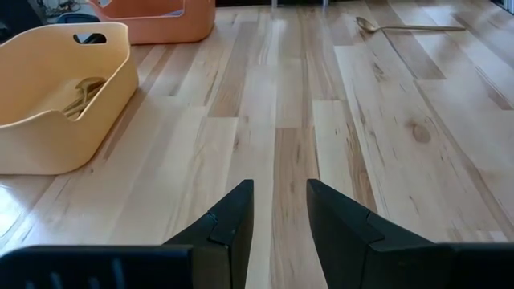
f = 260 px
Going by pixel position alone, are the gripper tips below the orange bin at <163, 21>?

Yes.

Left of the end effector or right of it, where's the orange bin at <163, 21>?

That's left.

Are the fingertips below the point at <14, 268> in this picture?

No.

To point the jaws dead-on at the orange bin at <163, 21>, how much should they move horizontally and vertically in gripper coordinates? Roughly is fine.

Move the gripper 17 cm left and 10 cm up.

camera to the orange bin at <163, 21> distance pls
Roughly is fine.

It's about 42 cm away.

